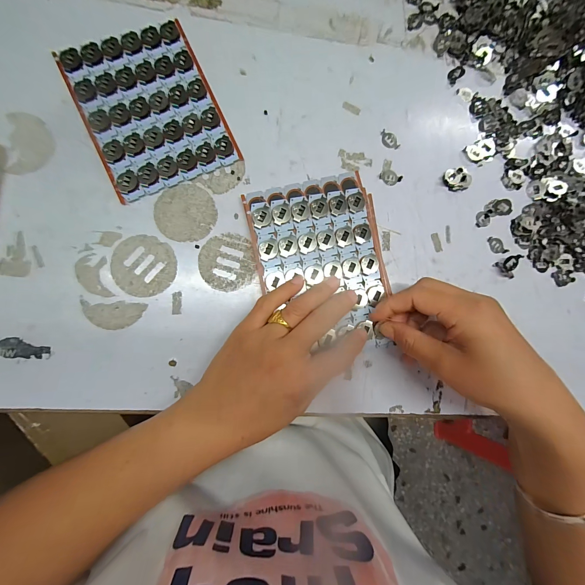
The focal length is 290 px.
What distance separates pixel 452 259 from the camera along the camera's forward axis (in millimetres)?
294

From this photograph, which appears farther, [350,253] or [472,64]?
[472,64]

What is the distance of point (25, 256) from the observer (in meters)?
0.243

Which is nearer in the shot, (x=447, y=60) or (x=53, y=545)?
(x=53, y=545)

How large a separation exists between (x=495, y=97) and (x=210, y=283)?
363 mm

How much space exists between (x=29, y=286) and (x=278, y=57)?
0.313m

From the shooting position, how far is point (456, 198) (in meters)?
0.301

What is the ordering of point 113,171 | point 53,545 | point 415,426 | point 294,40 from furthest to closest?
point 415,426 > point 294,40 > point 113,171 > point 53,545

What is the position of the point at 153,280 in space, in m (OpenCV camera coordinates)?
(-0.124, -0.011, 0.254)

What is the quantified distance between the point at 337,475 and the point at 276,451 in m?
0.063

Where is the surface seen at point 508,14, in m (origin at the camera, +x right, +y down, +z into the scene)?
(0.238, -0.306, 0.314)

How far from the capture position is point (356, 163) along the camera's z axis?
289 mm

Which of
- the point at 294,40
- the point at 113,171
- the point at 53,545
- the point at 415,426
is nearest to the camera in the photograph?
the point at 53,545

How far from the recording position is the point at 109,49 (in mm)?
262

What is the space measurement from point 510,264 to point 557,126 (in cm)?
17.7

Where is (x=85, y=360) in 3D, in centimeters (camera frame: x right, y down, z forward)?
(-17.8, 5.8, 24.5)

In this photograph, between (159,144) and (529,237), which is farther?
(529,237)

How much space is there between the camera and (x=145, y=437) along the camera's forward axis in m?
0.206

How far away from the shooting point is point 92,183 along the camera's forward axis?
0.251m

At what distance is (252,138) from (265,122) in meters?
0.022

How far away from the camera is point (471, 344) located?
20.1cm

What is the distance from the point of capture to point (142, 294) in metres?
0.251

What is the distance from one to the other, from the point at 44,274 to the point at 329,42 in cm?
35.3
